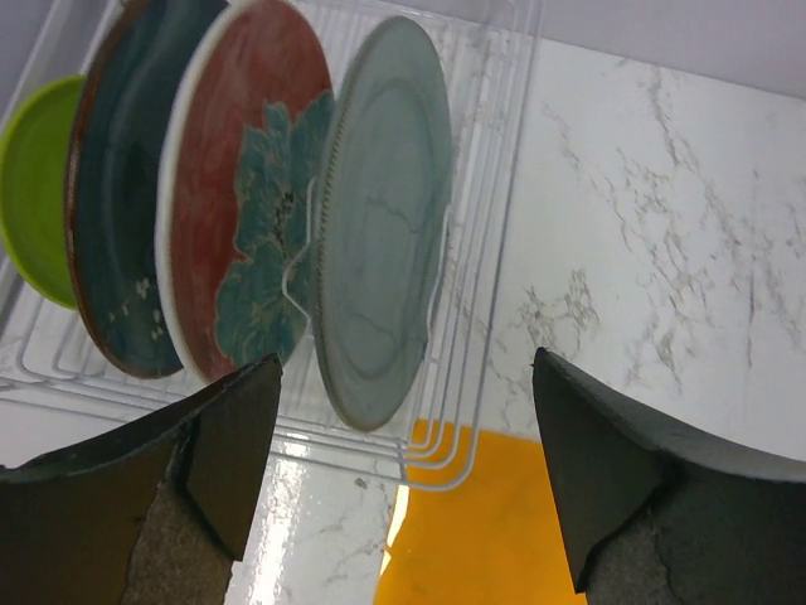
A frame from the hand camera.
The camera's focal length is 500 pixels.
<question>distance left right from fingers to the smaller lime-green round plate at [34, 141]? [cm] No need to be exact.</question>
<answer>20 left</answer>
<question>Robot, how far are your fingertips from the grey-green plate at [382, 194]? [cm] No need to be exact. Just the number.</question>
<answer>13</answer>
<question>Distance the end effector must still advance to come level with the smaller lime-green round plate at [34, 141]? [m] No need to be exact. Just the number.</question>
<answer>0.16</answer>
